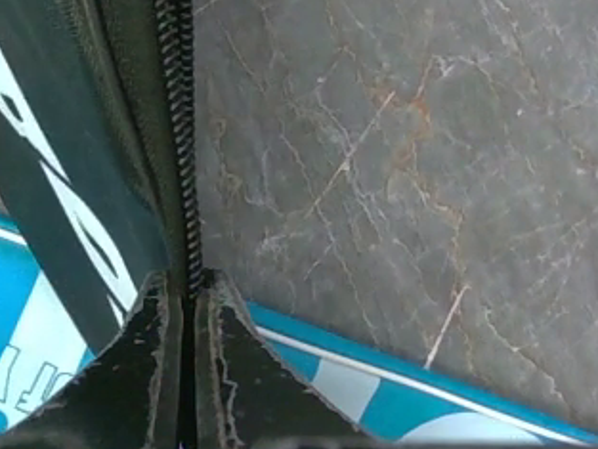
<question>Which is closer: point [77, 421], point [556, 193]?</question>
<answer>Point [77, 421]</answer>
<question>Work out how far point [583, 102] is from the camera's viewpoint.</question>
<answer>14 in</answer>
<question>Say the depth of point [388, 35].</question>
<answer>13 in</answer>
